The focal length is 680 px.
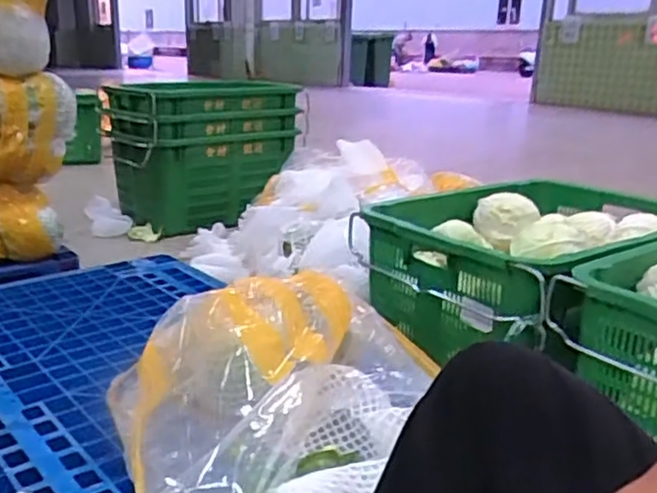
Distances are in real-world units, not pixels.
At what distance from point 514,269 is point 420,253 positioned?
0.322 metres

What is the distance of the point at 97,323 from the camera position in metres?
1.317

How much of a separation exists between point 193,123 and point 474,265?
1373 millimetres

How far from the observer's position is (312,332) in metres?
0.960

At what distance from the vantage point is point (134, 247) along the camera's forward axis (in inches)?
91.14

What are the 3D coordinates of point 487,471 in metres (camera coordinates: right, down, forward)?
(0.137, 0.196, 0.591)

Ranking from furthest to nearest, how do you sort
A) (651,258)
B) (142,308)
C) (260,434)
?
(142,308), (651,258), (260,434)

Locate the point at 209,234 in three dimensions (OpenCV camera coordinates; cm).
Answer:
(-37.8, -3.8, 212.0)

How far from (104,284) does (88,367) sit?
1.289ft

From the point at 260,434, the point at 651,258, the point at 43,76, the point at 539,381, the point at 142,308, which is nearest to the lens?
the point at 539,381

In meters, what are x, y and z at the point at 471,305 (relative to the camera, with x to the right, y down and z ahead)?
(0.250, 0.104, 1.213)

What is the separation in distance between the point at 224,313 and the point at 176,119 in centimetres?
145.0

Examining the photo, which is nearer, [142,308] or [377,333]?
[377,333]

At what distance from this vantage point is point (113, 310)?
138.4cm

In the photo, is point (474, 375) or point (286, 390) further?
point (286, 390)

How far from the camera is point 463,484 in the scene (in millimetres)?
593

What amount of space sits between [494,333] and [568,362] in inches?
4.97

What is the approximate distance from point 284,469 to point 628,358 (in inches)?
22.44

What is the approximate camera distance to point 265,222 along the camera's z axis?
1.628 m

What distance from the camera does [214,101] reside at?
2317 millimetres

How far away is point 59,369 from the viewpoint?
1.138 metres

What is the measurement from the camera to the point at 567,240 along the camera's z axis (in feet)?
4.446

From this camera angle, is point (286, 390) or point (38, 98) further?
point (38, 98)
